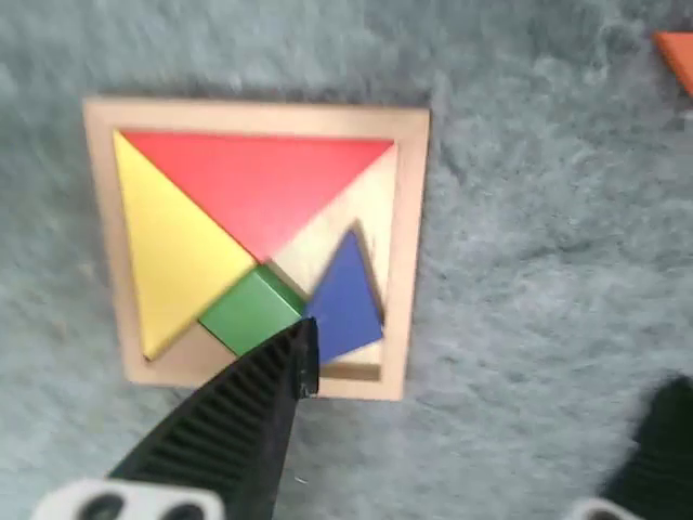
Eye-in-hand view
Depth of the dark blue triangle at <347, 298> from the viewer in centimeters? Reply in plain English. Estimated at 19.3 cm.
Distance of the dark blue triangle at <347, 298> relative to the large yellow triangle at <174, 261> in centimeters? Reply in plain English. My estimate is 6.8 cm.
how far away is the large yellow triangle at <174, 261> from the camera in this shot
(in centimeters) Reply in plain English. It's 19.0 cm away.
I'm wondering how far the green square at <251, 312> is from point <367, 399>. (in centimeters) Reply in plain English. Looks like 6.8 cm.
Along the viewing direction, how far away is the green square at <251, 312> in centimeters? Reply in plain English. I'd estimate 19.5 cm.
